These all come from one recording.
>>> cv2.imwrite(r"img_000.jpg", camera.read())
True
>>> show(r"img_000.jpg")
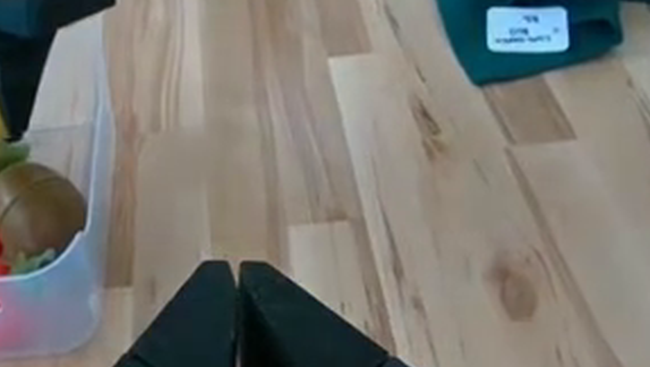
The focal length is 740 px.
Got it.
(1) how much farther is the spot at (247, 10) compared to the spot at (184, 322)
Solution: My estimate is 49.0 centimetres.
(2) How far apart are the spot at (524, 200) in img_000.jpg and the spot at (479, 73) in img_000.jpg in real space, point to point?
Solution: They're about 10.9 centimetres apart.
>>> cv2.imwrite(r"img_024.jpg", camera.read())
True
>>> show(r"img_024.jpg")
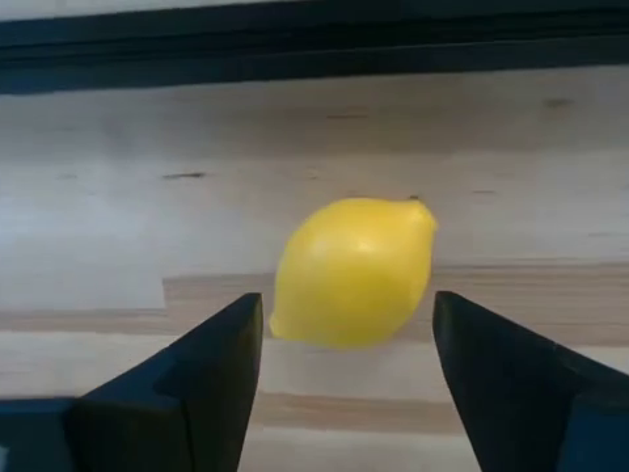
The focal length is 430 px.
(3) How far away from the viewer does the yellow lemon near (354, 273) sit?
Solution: I'd say 13.3 centimetres.
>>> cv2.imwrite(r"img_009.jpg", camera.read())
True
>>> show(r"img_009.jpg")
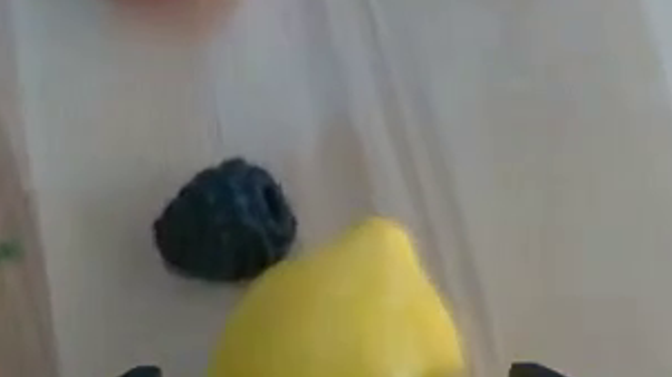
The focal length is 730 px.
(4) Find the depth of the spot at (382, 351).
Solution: Estimated at 10.4 centimetres.
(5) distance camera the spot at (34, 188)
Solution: Maybe 15.0 centimetres.
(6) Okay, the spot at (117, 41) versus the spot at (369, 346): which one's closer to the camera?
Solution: It's the spot at (369, 346).
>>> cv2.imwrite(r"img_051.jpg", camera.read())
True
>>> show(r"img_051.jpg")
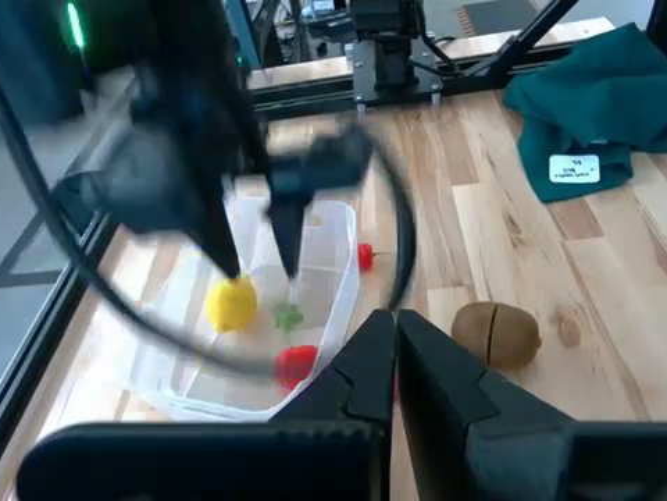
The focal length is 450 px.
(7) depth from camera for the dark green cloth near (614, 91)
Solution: That's 48.6 centimetres.
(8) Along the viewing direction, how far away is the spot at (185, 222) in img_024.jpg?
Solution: Approximately 16.9 centimetres.
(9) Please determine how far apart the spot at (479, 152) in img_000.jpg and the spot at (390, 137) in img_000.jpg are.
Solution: roughly 5.3 centimetres
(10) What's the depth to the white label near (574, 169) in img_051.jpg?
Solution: The depth is 48.5 centimetres.
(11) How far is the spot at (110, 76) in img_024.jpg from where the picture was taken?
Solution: Close to 15.2 centimetres.
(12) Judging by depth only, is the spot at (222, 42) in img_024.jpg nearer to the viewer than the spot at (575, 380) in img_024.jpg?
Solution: nope
